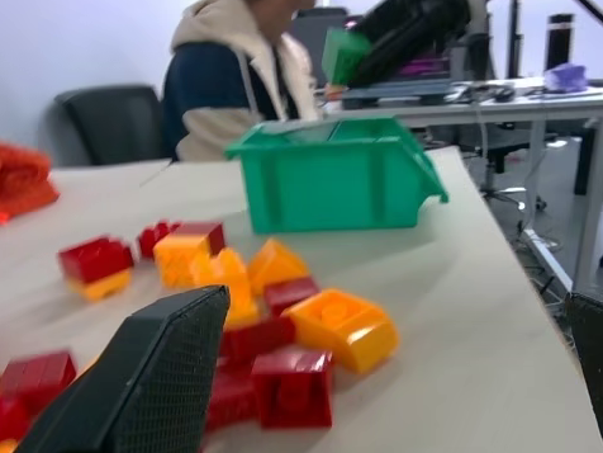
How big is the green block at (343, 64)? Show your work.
Actual size ~ 4.2 cm
Edge pixels: (340, 84), (350, 32)
Size in pixels = sqrt((350 - 340)**2 + (84 - 32)**2) = 53 px
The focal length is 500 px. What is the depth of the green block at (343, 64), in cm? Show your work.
Depth = focal length * actual size / size in pixels = 500 * 4.2 / 53 = 39.6 cm
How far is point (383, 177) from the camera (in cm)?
43.8
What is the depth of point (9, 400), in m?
0.22
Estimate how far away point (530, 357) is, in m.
0.27
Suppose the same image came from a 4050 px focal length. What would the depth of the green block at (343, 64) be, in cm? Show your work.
Depth = focal length * actual size / size in pixels = 4050 * 4.2 / 53 = 320.9 cm
